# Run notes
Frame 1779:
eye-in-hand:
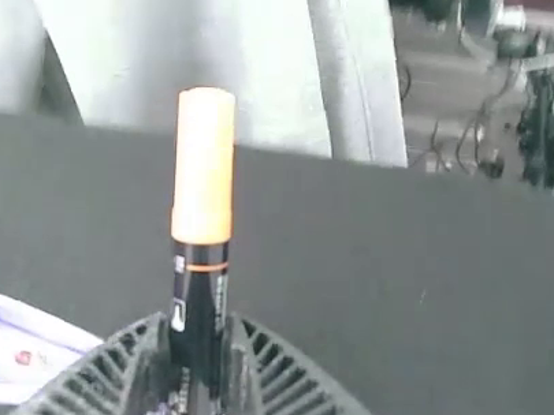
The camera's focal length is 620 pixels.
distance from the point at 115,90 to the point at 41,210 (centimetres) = 21.4
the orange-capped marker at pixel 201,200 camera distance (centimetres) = 12.5
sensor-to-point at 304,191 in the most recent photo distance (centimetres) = 48.5
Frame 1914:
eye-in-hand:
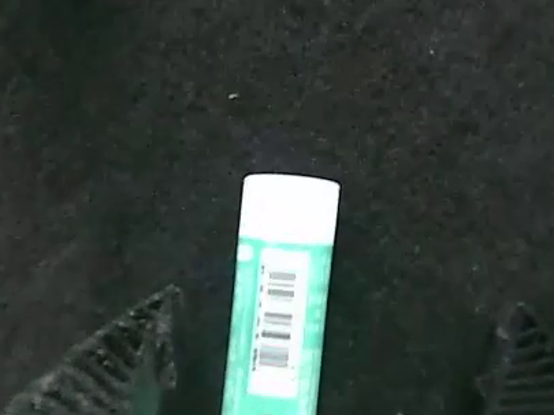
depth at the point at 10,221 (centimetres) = 14.8
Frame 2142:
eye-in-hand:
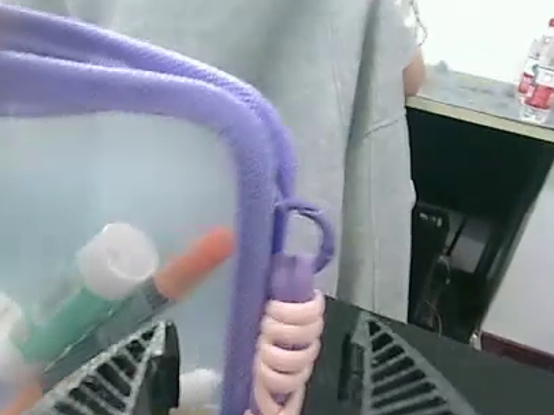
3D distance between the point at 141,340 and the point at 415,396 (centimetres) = 5.4
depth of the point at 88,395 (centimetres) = 10.4
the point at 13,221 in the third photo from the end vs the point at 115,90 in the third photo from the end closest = point at 13,221 in the third photo from the end
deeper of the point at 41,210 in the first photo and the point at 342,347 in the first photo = point at 41,210 in the first photo
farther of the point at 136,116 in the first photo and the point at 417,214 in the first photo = point at 136,116 in the first photo
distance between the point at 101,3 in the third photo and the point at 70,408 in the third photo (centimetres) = 54.8
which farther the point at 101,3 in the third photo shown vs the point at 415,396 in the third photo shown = point at 101,3 in the third photo shown
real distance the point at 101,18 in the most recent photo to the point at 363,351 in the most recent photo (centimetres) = 54.6
